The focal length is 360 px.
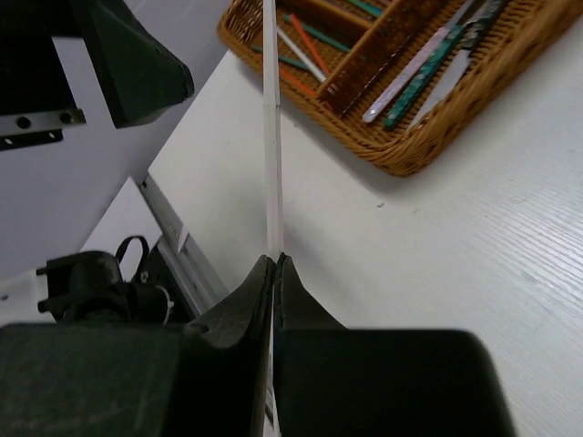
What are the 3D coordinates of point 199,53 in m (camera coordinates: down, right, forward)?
(-0.298, -0.162, 0.618)

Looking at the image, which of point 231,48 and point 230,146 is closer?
point 231,48

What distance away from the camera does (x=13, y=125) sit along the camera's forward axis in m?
0.17

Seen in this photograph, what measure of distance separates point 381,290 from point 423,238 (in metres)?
0.06

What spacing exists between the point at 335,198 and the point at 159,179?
0.36 meters

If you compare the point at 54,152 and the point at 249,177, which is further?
the point at 54,152

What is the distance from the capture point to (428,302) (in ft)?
0.97

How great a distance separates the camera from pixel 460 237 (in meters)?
0.29

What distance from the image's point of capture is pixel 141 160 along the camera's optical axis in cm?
67.1

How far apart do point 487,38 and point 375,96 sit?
0.367 ft

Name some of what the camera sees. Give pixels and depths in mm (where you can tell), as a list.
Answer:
- tray (437, 137): 300 mm
- chopstick (271, 137)

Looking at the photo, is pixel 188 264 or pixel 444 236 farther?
pixel 188 264

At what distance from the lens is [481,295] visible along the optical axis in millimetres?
273

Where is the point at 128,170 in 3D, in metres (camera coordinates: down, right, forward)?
(-0.100, -0.307, 0.668)

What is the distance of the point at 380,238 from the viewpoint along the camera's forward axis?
1.108 ft

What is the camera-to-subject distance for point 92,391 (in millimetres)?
30

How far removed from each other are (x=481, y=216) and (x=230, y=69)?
0.46m

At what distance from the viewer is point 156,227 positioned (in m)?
0.56
